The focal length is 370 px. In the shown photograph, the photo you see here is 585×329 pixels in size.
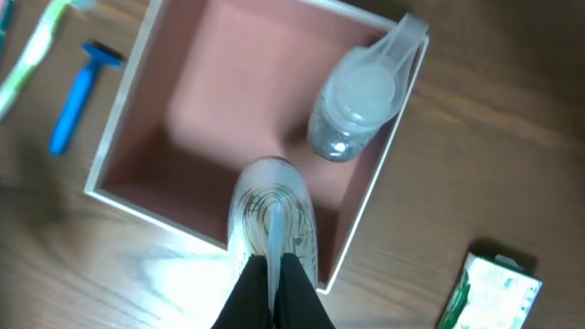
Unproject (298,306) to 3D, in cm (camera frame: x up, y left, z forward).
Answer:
(-2.5, -0.1, 6.7)

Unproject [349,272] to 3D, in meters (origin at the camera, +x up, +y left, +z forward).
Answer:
(-0.101, -0.053, 0.353)

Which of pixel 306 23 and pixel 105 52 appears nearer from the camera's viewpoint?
pixel 306 23

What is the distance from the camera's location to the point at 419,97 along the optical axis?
0.342 meters

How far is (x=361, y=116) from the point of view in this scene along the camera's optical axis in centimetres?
21.0

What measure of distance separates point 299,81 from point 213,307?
0.233m

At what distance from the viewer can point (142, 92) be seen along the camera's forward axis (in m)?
0.284

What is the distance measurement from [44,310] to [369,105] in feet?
1.265

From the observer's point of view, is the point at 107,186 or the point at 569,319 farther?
the point at 569,319

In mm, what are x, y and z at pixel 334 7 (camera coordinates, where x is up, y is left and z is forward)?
(109, -29, 254)

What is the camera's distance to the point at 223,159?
351 mm

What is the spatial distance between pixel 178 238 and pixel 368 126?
0.230 meters

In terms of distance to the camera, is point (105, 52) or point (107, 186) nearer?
point (107, 186)

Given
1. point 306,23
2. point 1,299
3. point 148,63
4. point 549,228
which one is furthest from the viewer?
point 1,299

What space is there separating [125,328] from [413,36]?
0.370 m

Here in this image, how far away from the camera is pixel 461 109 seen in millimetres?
341

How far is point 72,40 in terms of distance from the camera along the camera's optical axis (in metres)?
0.352

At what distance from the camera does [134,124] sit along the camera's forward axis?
0.292 meters

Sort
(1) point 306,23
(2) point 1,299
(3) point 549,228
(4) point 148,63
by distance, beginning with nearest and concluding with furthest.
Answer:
1. (4) point 148,63
2. (1) point 306,23
3. (3) point 549,228
4. (2) point 1,299

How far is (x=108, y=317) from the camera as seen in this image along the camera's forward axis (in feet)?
1.199

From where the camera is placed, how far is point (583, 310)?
345mm

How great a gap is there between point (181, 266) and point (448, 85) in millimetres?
305

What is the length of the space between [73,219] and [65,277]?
0.060 meters
